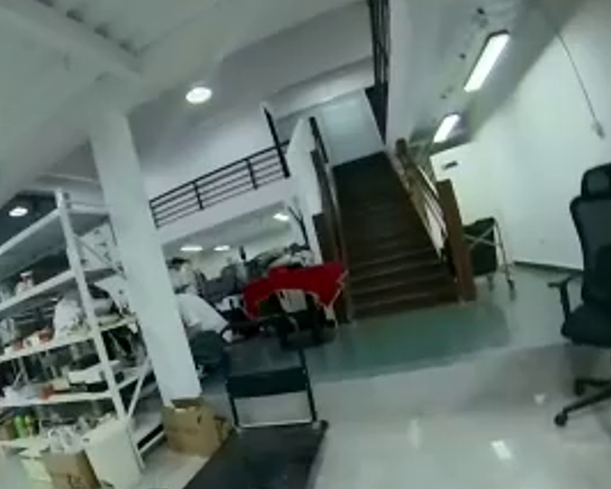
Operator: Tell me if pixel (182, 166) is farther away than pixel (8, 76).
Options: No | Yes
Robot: Yes
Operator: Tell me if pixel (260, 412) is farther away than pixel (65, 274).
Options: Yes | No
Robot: Yes
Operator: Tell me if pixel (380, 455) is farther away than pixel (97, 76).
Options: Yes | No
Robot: No
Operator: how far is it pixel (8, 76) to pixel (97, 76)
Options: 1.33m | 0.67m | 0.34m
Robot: 0.67m
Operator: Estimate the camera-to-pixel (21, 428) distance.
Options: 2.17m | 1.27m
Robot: 2.17m
